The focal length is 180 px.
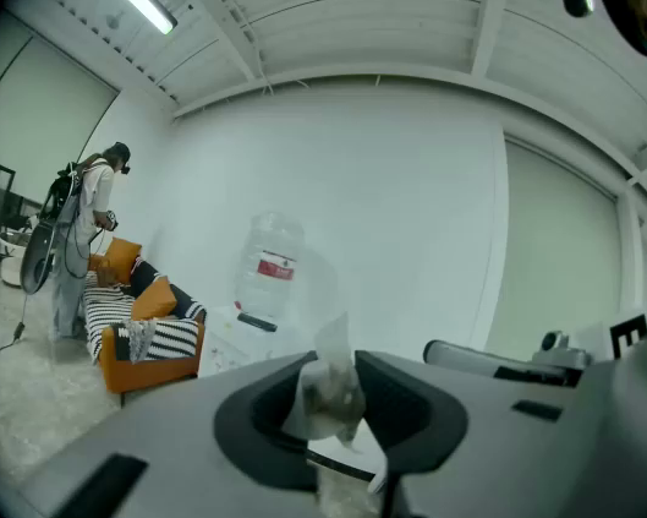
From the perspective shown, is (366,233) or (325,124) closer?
(366,233)

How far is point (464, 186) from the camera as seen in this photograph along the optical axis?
0.808 metres

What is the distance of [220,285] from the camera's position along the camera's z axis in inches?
46.72

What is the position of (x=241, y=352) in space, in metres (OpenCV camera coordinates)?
(-0.343, 0.381, 0.689)

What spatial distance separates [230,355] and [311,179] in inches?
41.42

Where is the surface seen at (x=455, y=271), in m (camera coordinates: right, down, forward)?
(0.636, 0.058, 0.763)

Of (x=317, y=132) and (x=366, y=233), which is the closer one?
(x=366, y=233)

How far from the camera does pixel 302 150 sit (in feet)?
3.874

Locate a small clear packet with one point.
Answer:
(332, 392)

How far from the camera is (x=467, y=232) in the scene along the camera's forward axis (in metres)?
0.771

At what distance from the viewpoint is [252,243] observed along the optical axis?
2.619 ft

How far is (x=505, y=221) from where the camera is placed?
2.331 ft

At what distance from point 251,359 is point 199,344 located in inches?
28.60

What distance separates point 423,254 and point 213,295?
1344 mm

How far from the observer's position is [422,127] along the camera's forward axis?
3.072ft

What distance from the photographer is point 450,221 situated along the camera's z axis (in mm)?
807

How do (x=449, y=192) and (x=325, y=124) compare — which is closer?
(x=449, y=192)

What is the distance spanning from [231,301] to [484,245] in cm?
150.3
